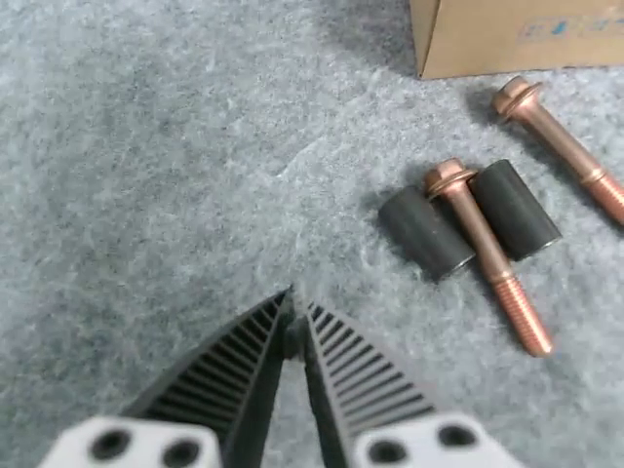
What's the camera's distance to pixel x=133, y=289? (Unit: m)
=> approximately 0.168 m
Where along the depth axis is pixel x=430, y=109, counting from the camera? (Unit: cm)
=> approximately 17.7 cm
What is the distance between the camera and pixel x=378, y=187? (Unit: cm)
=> approximately 17.0 cm
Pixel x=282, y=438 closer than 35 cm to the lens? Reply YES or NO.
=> YES
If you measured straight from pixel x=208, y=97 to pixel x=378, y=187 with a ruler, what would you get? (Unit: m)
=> approximately 0.083 m
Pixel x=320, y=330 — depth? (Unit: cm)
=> approximately 11.0 cm
